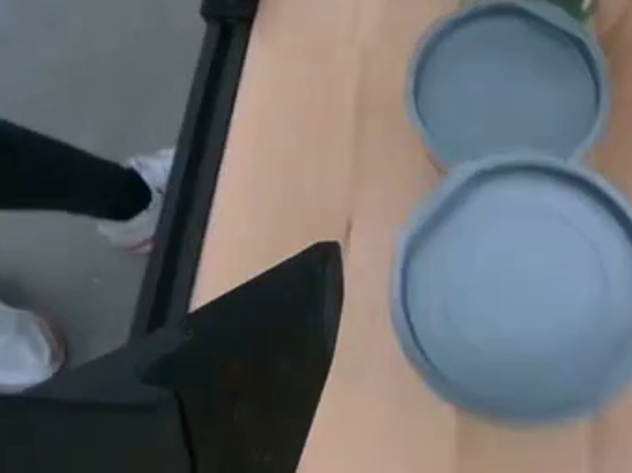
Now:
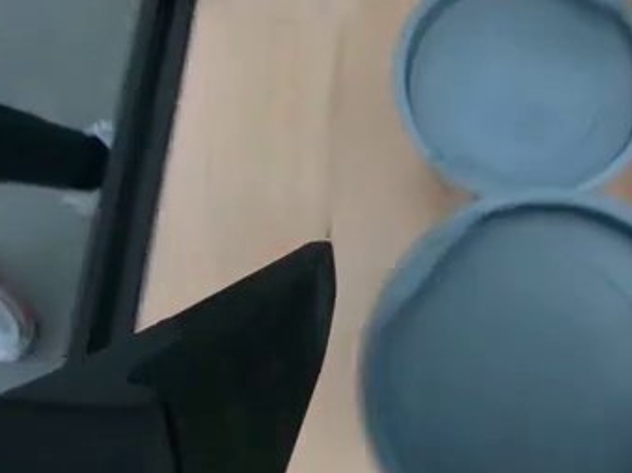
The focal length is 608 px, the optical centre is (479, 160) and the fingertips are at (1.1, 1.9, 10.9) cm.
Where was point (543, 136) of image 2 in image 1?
[522, 134]
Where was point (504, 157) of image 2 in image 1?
[491, 149]
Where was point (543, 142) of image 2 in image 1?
[525, 142]
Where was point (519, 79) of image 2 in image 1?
[503, 91]
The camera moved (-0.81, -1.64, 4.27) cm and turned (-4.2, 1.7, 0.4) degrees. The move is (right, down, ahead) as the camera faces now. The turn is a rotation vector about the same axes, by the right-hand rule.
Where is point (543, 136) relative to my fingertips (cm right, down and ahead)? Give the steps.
Match in image 1: (522, 134)
Lens distortion: small
Corrected for the turn = (522, 134) rotated by (4.2, -1.7, -0.4) degrees = (504, 89)
Disparity in y = 89 - 136 = -47 px
Pixels from centre = 89 - 160 = -71 px
Depth = (focal length * move down - pixels from centre * move ahead) / disparity = (608 * (-1.64) - (-71) * 4.27) / (-47) = (-997.12 - (-303.17)) / (-47) = -693.95 / (-47) = 14.8 cm
Right of the camera = (x - centre x) * depth / focal length = (543 - 479) * 14.8 / 608 = 1.6 cm
Down from the camera = (y - centre y) * depth / focal length = (136 - 160) * 14.8 / 608 = -0.6 cm
Offset = (right, down, depth) - fingertips = (1.6, -0.6, 14.8) - (1.1, 1.9, 10.9) = (0.5, -2.5, 3.9) cm
Between the fingers? no
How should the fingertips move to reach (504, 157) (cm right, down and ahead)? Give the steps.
Match in image 1: (491, 149)
Lens distortion: small
Corrected for the turn = (491, 149) rotated by (4.2, -1.7, -0.4) degrees = (473, 104)
Disparity in y = 104 - 157 = -53 px
Pixels from centre = 104 - 160 = -56 px
Depth = (focal length * move down - pixels from centre * move ahead) / disparity = (608 * (-1.64) - (-56) * 4.27) / (-53) = (-997.12 - (-239.12)) / (-53) = -758 / (-53) = 14.3 cm
Right of the camera = (x - centre x) * depth / focal length = (504 - 479) * 14.3 / 608 = 0.6 cm
Down from the camera = (y - centre y) * depth / focal length = (157 - 160) * 14.3 / 608 = -0.1 cm
Offset = (right, down, depth) - fingertips = (0.6, -0.1, 14.3) - (1.1, 1.9, 10.9) = (-0.5, -2.0, 3.4) cm
Between the fingers? no
